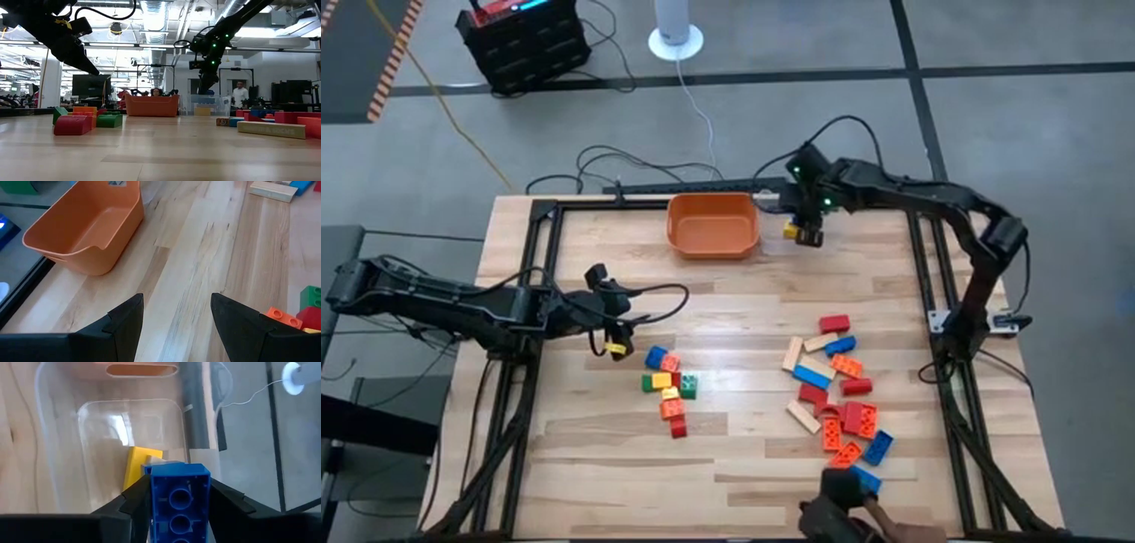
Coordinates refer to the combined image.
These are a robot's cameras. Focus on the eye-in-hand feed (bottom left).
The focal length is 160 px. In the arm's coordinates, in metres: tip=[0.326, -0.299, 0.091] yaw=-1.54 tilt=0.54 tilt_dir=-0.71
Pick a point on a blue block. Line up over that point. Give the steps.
Blue block: at (178, 497)
Going straight down, the gripper lands at: (177, 481)
Gap right in the image ≈ -0.007 m
Gap up in the image ≈ -0.007 m
Image right, in the arm's axes = (cos(yaw), sin(yaw)) = (cos(-1.54), sin(-1.54)) = (0.031, -1.000)
Image up, in the arm's axes = (-sin(yaw), cos(yaw)) = (1.000, 0.031)
Move = gap right × image right + gap up × image up = -0.007 × (0.031, -1.000) + (-0.007) × (1.000, 0.031) = (-0.007, 0.007) m
Target = tip + move = (0.326, -0.299) + (-0.007, 0.007) = (0.319, -0.292) m
Distance to move = √((-0.007)² + 0.007²) = 0.010 m
Lined up to begin with (within 0.02 m)? 0.010 < 0.02, so yes
